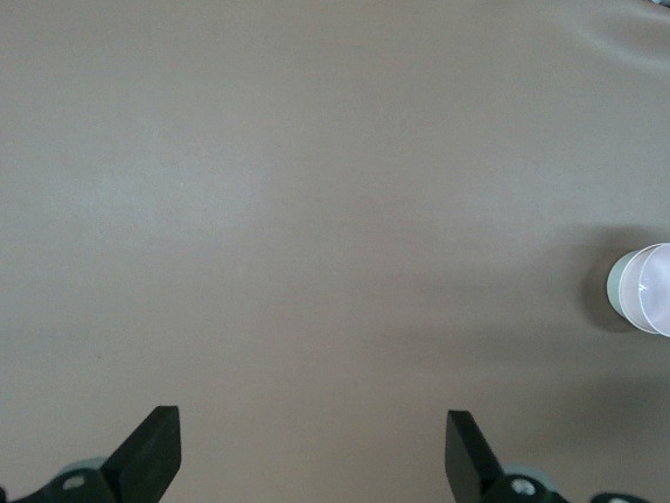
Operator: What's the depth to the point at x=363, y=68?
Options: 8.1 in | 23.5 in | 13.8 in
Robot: 23.5 in
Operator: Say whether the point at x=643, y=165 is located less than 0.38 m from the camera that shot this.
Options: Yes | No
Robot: No
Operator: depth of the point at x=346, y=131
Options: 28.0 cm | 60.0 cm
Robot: 60.0 cm
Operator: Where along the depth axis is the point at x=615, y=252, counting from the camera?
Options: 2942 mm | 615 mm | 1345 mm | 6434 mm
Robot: 615 mm
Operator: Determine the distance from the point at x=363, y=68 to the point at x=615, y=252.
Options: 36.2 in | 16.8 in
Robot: 16.8 in
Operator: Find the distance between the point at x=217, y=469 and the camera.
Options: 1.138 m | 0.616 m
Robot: 0.616 m
